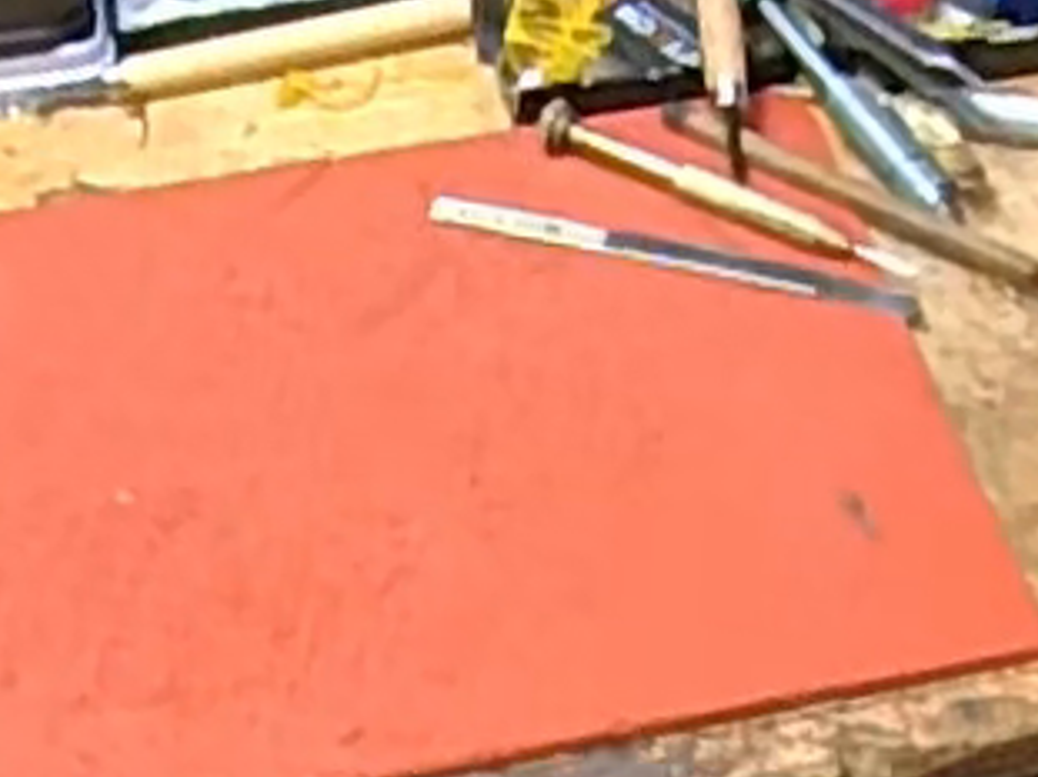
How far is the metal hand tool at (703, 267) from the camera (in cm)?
54.9
